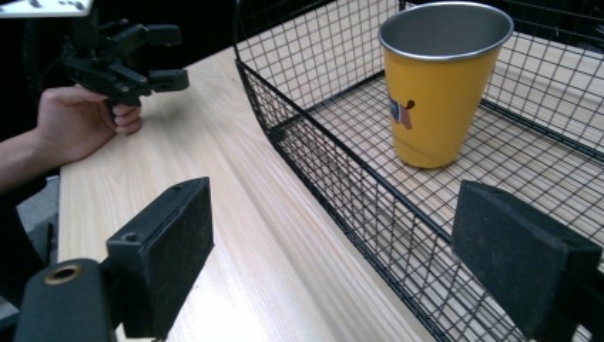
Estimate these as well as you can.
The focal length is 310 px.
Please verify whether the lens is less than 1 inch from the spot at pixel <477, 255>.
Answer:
No.
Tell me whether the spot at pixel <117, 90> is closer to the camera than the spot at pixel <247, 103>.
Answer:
Yes.
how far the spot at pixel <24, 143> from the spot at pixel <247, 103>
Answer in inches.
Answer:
10.6
